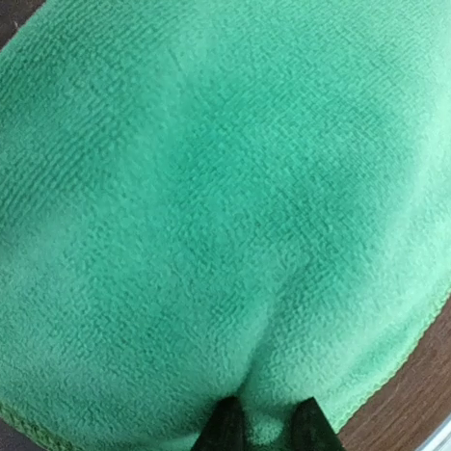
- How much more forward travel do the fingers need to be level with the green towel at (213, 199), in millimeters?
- around 11 mm
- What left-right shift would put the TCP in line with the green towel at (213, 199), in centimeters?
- 1.3 cm left
